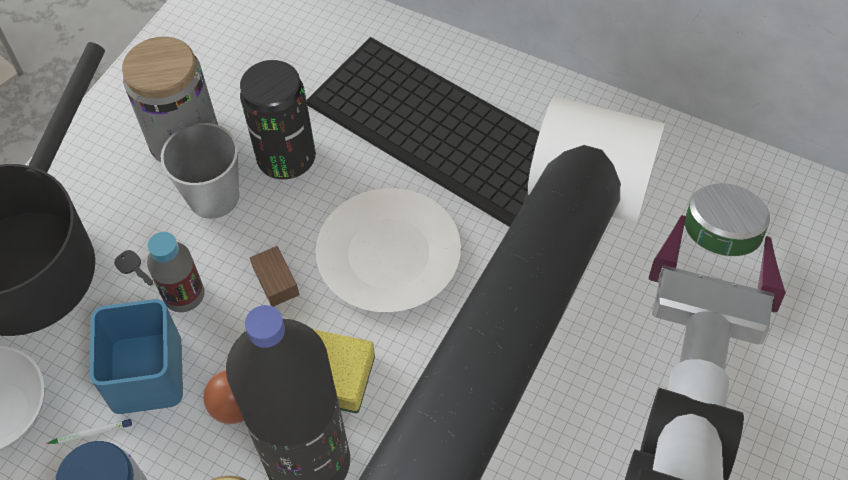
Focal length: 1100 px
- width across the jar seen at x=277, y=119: 0.07 m
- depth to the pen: 1.16 m
